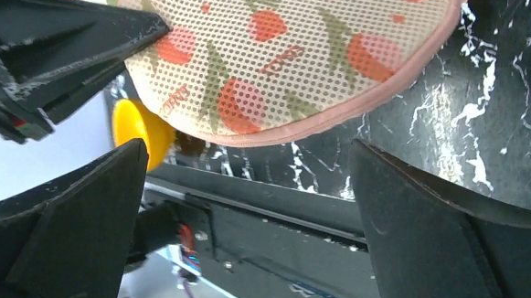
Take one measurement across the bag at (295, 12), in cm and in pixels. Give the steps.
Actual size ≈ 15.6 cm
Edge pixels: (157, 12), (460, 12)
Size in pixels = 460 - 157 = 303 px
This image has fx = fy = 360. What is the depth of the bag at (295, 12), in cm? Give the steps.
Distance = focal length × actual size / size in pixels = 360 × 15.6 / 303 = 18.5 cm
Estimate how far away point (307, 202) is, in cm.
36.0
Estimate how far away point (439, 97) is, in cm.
24.6
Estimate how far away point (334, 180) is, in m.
0.324
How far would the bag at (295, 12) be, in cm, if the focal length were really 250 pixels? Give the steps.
Distance = focal length × actual size / size in pixels = 250 × 15.6 / 303 = 12.9 cm
